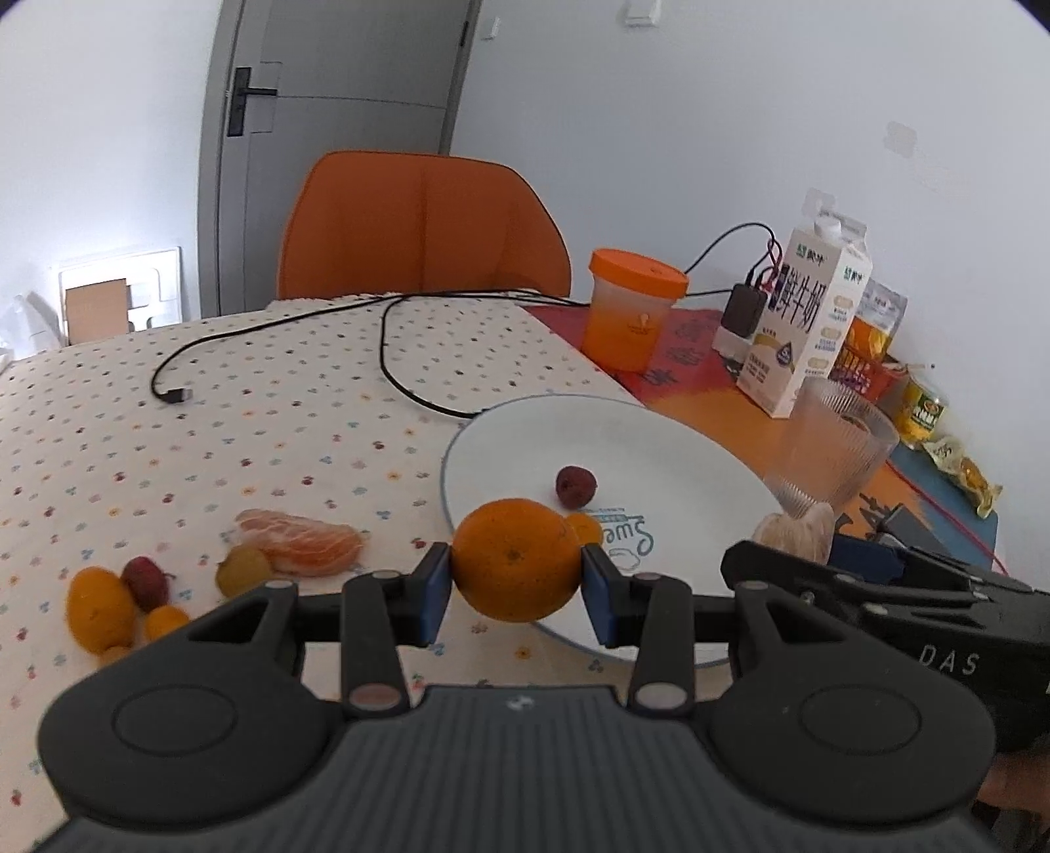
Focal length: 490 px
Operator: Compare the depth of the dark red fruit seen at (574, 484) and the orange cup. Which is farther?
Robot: the orange cup
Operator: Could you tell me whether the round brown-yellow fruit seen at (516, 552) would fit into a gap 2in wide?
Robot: yep
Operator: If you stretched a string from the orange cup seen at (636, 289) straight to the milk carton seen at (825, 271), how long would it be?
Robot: 7.8in
